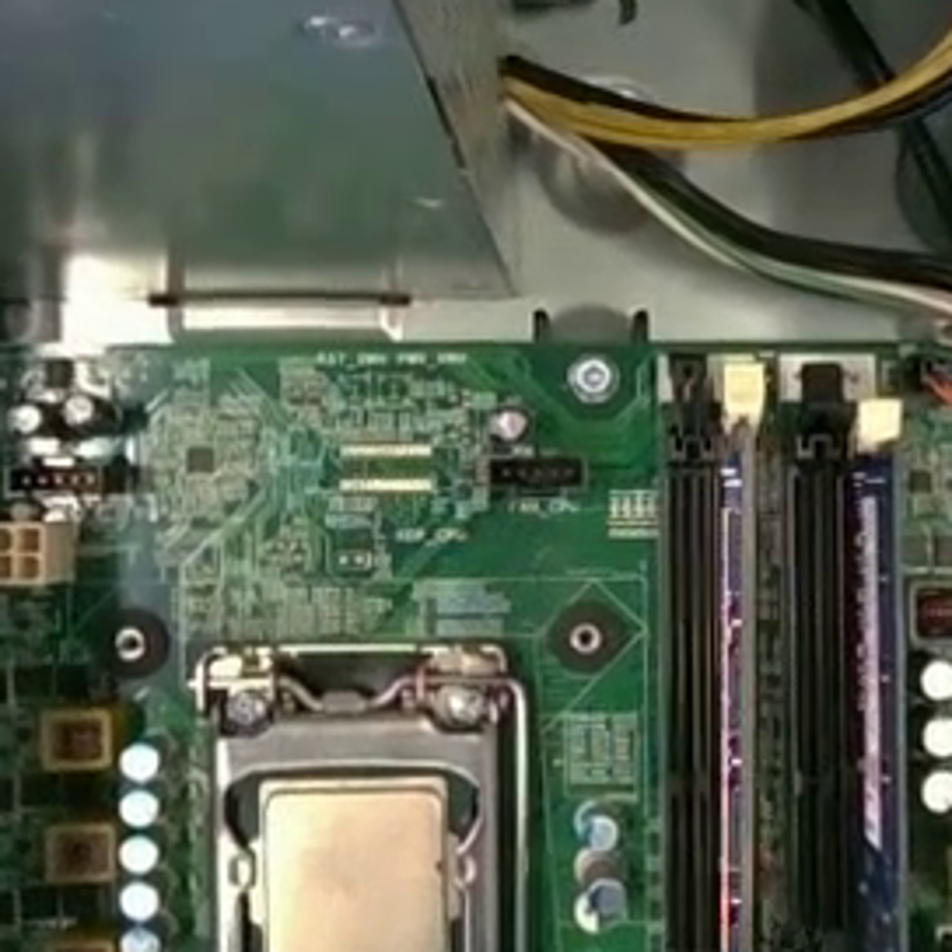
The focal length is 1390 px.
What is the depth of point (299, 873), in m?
0.223
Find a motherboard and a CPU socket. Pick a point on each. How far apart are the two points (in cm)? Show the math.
Motherboard: pixel (351, 558), depth ≈ 23.0 cm
CPU socket: pixel (355, 866), depth ≈ 22.3 cm
Offset in the image plane ≈ 4.9 cm
Depth offset = 23.0 - 22.3 = 0.7 cm
Straight-line distance = √(offset in the image plane² + depth offset²) = √(4.9² + 0.7²) = 4.9 cm
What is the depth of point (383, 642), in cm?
22.8
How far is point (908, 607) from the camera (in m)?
0.227
